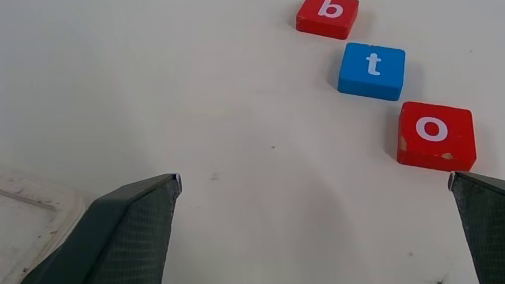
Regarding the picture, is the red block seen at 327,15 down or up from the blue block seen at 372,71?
up

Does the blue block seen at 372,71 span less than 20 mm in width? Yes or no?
no

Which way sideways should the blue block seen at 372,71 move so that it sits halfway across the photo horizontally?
left

